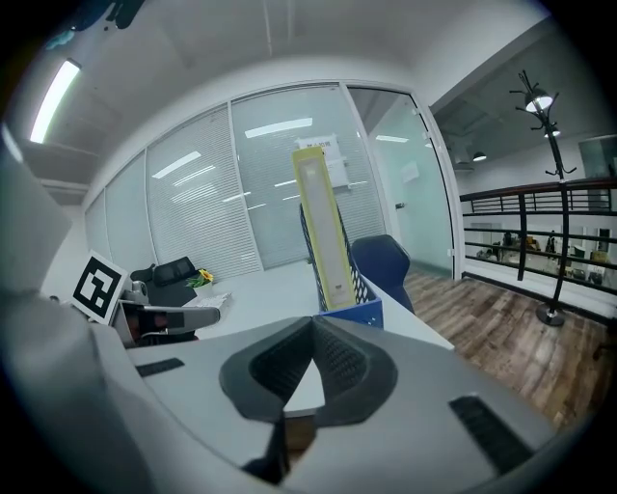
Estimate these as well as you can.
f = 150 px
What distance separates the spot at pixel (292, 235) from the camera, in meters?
1.138
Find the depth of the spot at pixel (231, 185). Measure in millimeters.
1054
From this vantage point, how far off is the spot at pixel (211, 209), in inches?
41.6
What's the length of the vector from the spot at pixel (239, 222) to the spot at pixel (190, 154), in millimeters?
853
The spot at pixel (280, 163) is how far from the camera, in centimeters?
107.1
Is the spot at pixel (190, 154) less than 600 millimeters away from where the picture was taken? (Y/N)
N.
